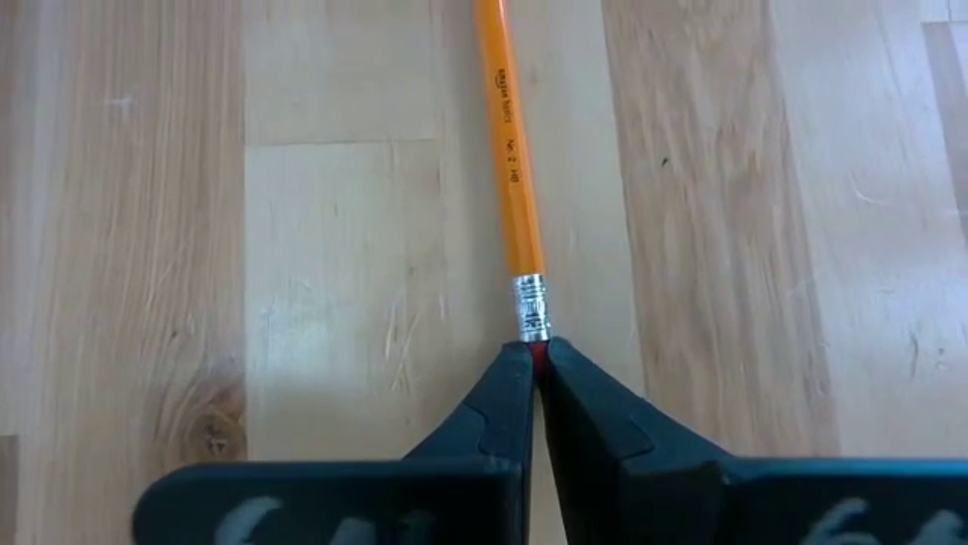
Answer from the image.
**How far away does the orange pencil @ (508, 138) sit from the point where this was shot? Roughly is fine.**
about 93 mm

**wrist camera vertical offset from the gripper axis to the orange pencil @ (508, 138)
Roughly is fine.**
up: 48 mm

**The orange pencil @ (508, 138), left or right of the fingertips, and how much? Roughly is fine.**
left: 6 mm

